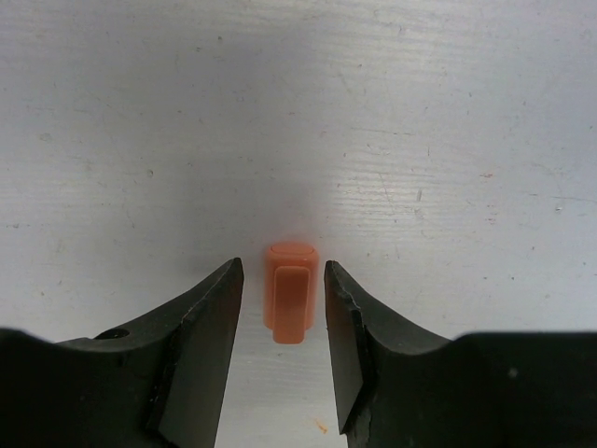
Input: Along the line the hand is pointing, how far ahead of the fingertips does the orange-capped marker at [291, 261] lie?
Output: 0.3 in.
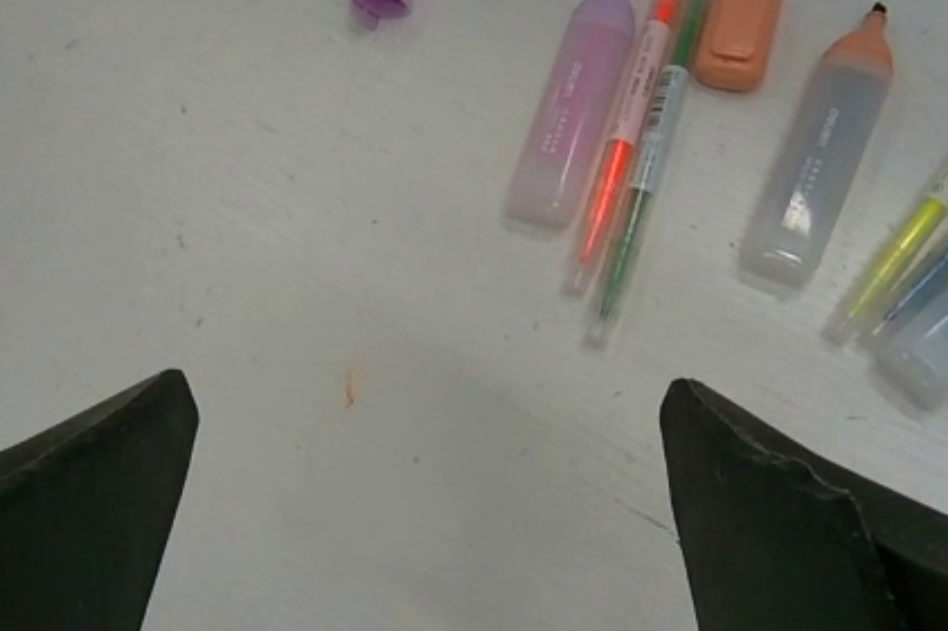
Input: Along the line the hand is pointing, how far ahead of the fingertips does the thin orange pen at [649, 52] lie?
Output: 7.1 in.
